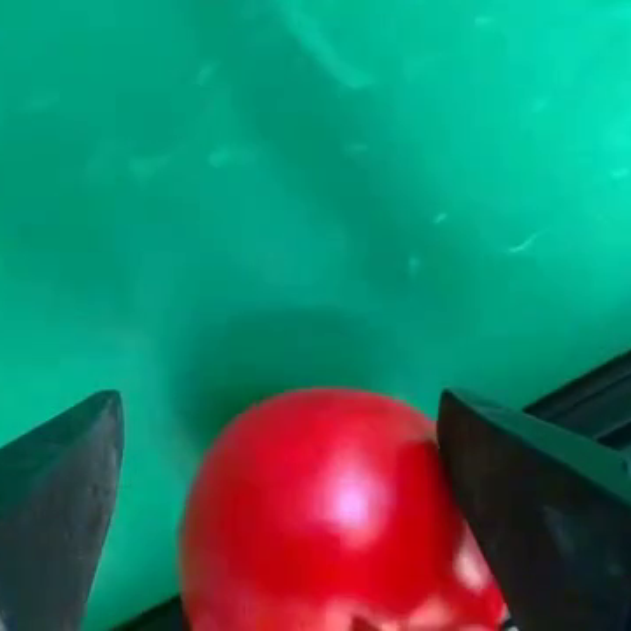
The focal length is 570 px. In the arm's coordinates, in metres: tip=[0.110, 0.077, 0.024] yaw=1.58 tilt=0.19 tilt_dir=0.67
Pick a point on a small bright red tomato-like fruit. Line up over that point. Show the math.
Small bright red tomato-like fruit: pixel (330, 549)
Where the gripper would land: (269, 324)
Error right in the image ≈ 0.003 m
Error up in the image ≈ -0.014 m
Image right, in the arm's axes = (cos(yaw), sin(yaw)) = (cos(1.58), sin(1.58)) = (-0.009, 1.000)
Image up, in the arm's axes = (-sin(yaw), cos(yaw)) = (-1.000, -0.009)
Move = error right * image right + error up * image up = 0.003 * (-0.009, 1.000) + (-0.014) * (-1.000, -0.009) = (0.014, 0.003) m
New position = tip + move = (0.110, 0.077) + (0.014, 0.003) = (0.124, 0.080) m
Length of the move = sqrt(0.014^2 + 0.003^2) = 0.014 m
Lined up before moving (within 0.02 m)? 0.014 < 0.02, so yes
